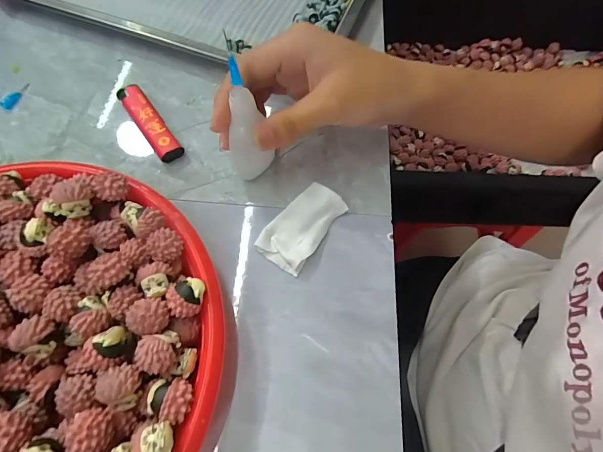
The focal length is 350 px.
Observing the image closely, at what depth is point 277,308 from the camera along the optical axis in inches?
8.49

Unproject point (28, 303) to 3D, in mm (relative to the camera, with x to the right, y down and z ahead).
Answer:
(-142, 40, 179)

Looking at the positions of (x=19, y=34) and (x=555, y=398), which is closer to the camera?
(x=555, y=398)

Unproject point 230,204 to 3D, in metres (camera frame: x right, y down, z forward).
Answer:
(-0.051, -0.016, 0.247)

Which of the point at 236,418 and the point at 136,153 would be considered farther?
the point at 136,153

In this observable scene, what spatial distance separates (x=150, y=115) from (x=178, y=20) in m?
0.127

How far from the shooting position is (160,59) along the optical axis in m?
0.304

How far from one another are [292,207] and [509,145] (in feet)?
0.649

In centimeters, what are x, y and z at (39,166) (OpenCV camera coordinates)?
(-16.9, -3.9, 22.2)

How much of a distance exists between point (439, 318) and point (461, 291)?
0.035 m

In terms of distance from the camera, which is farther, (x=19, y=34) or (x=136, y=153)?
(x=19, y=34)

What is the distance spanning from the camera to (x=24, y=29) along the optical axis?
318 millimetres

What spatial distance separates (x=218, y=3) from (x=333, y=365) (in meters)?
0.340

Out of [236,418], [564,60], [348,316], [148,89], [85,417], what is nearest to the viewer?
[85,417]

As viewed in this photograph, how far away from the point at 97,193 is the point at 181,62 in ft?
0.522

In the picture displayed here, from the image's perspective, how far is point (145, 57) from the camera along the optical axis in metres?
0.305

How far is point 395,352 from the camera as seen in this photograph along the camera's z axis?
0.675ft

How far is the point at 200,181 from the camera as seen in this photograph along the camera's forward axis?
254 millimetres

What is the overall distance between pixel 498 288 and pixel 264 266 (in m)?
0.248

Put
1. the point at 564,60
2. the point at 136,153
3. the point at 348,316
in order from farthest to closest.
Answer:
the point at 564,60
the point at 136,153
the point at 348,316

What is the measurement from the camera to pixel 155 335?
0.172 metres

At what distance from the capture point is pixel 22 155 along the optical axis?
26.0cm

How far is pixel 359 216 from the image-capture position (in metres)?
0.246
